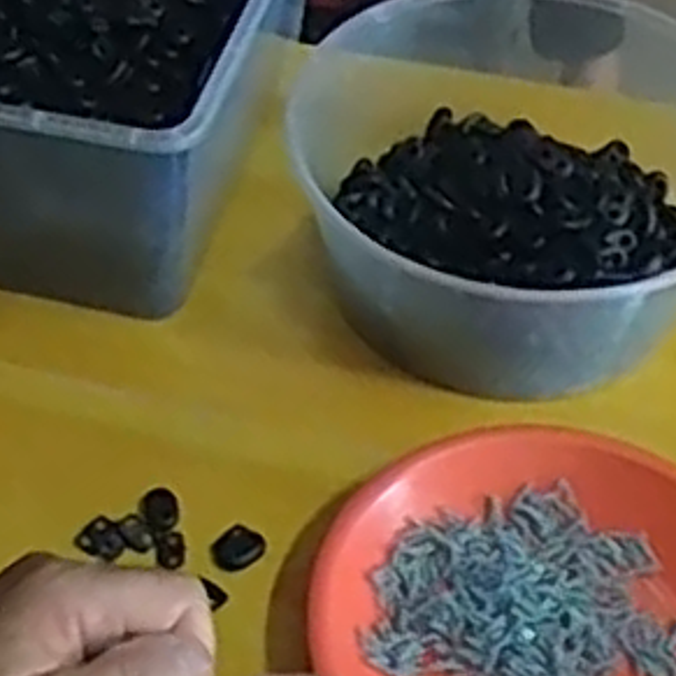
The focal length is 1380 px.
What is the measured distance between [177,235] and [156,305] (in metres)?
0.053

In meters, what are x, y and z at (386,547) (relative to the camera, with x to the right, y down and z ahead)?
(0.021, 0.090, 0.604)

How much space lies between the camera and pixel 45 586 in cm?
42.5

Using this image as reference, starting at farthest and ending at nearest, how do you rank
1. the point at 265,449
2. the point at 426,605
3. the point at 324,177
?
the point at 324,177 > the point at 265,449 > the point at 426,605

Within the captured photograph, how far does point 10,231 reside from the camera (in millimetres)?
668

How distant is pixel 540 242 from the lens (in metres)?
0.706

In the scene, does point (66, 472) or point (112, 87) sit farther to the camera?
point (112, 87)

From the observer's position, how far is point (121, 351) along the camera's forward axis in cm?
69.4

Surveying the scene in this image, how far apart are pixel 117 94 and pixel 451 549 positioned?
29.3 centimetres

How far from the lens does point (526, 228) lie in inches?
27.92

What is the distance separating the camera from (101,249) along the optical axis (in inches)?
26.62

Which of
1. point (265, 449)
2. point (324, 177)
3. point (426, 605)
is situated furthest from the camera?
point (324, 177)

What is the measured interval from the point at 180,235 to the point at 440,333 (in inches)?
5.25

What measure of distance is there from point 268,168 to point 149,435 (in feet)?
0.669

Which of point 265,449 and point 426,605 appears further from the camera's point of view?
point 265,449

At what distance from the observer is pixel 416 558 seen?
0.605 m

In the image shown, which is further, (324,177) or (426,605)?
(324,177)

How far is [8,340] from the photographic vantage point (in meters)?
0.672

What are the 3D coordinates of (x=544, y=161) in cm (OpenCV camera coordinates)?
(10.8, -9.3, 73.4)

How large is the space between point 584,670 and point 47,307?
0.308m

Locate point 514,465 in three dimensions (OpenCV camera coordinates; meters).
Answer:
(0.078, 0.057, 0.632)

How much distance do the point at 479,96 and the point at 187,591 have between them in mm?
431

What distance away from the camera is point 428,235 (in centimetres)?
72.3
